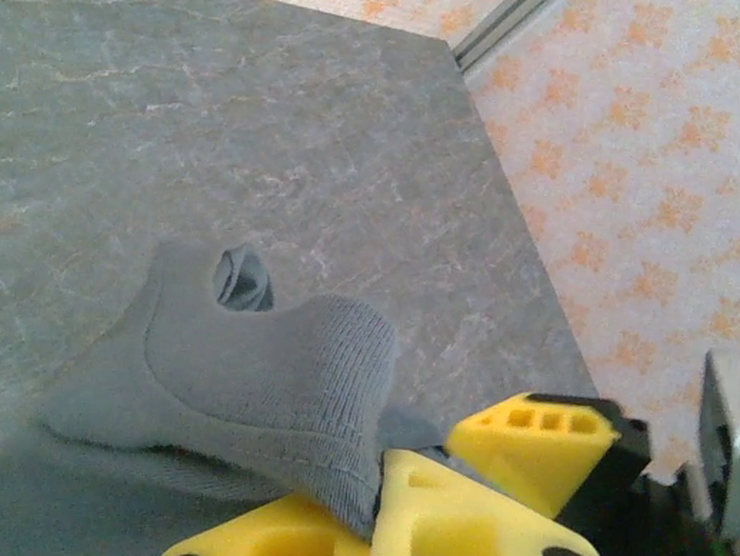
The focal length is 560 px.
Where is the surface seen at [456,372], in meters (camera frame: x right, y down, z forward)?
(0.087, 0.095, 0.564)

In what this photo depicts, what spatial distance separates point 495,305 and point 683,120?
307 millimetres

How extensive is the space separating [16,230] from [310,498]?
1.210ft

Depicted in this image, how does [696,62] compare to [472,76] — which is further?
[472,76]

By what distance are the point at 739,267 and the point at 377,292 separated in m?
0.42

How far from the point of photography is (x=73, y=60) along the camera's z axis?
43.5 centimetres

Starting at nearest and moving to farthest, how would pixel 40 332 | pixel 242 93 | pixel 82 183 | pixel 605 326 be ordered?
pixel 40 332, pixel 82 183, pixel 242 93, pixel 605 326

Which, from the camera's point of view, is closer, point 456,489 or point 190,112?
point 456,489

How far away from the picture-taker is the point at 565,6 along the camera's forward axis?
0.73 metres

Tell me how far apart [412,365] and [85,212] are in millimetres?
305

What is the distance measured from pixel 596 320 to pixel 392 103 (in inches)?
15.51

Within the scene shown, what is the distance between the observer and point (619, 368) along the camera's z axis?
2.427 feet

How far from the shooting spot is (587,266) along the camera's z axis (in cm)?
75.5

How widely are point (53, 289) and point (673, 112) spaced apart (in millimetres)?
665

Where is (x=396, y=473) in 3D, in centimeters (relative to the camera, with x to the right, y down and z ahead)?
(0.4, 2.8, 8.1)

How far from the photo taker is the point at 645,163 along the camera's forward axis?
0.69 metres

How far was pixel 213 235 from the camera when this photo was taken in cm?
45.1

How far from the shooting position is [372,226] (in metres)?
0.57

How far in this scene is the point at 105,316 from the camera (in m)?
0.38

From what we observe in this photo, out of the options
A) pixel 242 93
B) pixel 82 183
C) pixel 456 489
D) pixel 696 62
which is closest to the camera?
pixel 456 489

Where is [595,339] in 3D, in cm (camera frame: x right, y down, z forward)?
(30.4, 8.3, 76.0)

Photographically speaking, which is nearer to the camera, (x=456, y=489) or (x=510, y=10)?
(x=456, y=489)

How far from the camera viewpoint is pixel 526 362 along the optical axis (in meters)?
0.64
